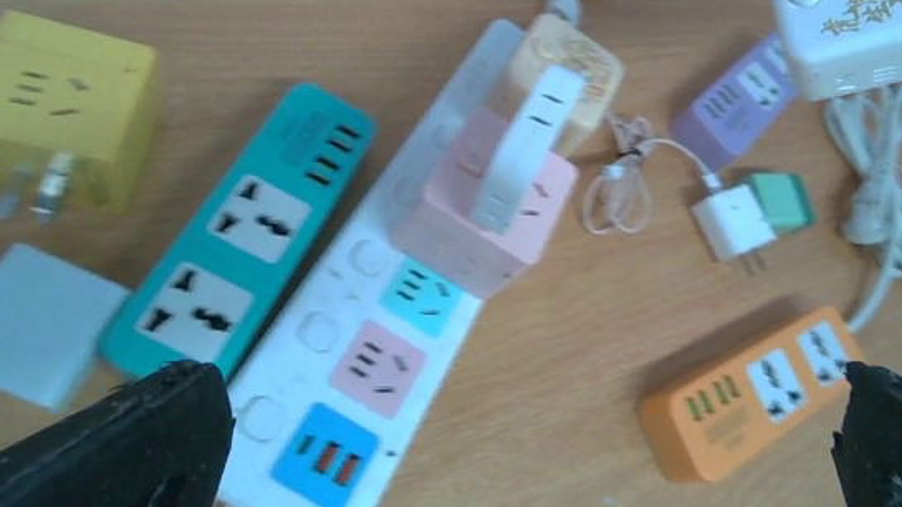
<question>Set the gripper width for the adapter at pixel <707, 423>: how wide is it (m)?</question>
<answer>It's about 0.051 meters across.</answer>
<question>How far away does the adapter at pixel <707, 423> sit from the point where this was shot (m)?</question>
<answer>The adapter at pixel <707, 423> sits about 0.346 meters away.</answer>
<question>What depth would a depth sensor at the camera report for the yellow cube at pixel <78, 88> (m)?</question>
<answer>Depth: 0.262 meters.</answer>
